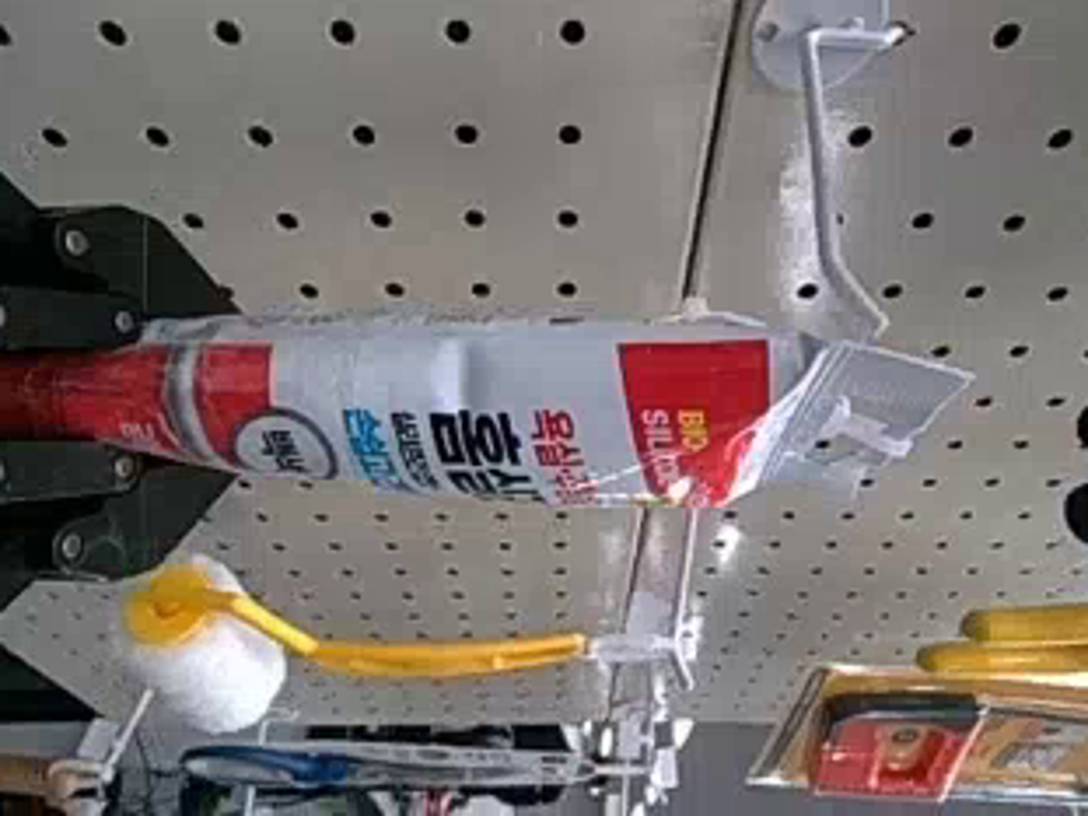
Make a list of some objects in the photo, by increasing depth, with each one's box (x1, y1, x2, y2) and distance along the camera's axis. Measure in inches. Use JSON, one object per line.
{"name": "yellow handled tool", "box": [126, 564, 588, 679], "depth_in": 9.2}
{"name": "yellow handled paint roller", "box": [122, 557, 588, 732], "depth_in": 9.5}

